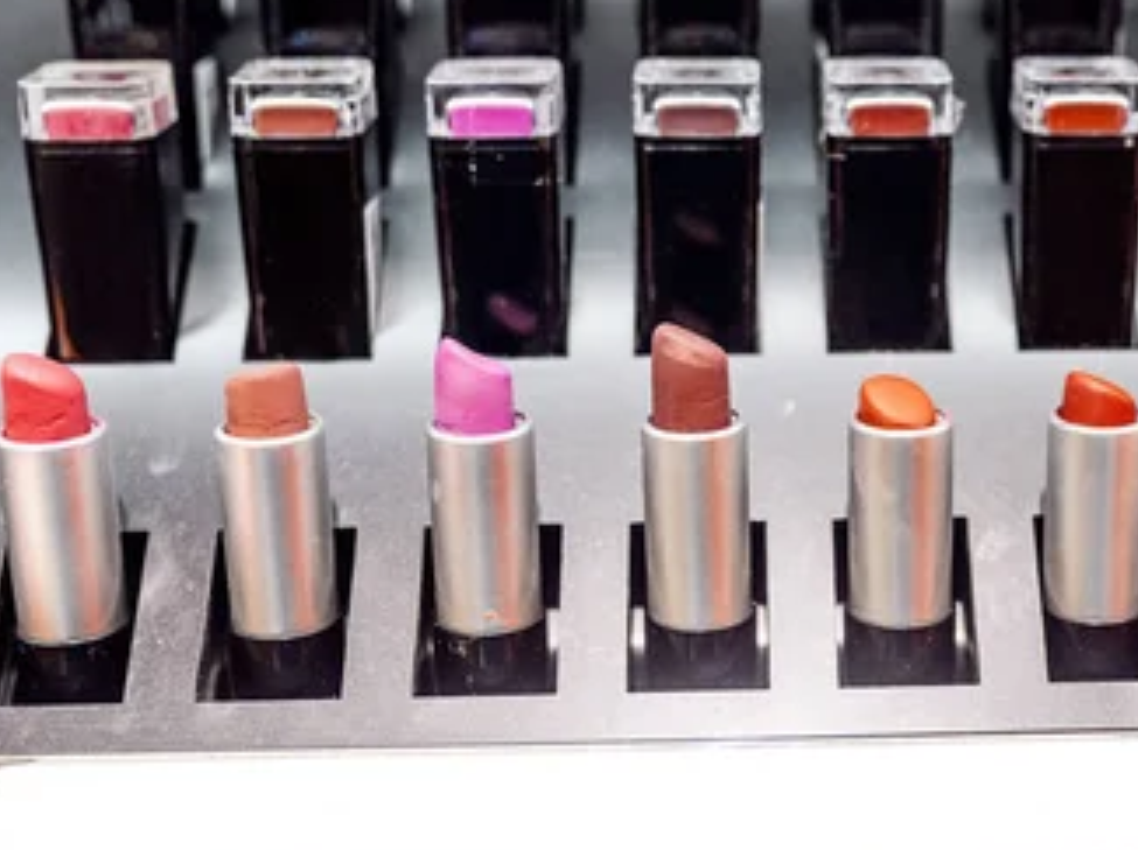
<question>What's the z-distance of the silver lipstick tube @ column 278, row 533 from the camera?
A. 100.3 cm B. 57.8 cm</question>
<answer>B.</answer>
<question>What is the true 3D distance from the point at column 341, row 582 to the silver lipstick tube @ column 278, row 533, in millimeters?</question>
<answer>24 mm.</answer>
